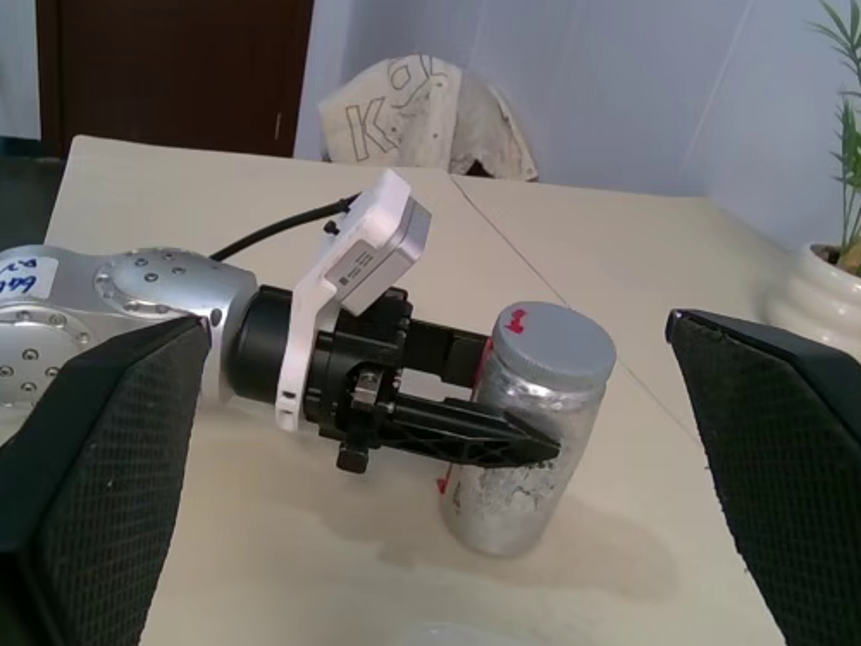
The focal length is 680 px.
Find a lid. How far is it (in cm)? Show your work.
Position in the image: (560, 350)
Edge pixels: (497, 327), (611, 365)
Size in the image = √((611 - 497)² + (365 - 327)²) = 120 px
Actual size ≈ 4.7 cm
Depth = focal length · actual size / size in the image = 680 · 4.7 / 120 = 26.6 cm
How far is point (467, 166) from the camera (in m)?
1.305
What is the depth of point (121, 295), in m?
0.263
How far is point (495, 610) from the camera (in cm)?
28.2
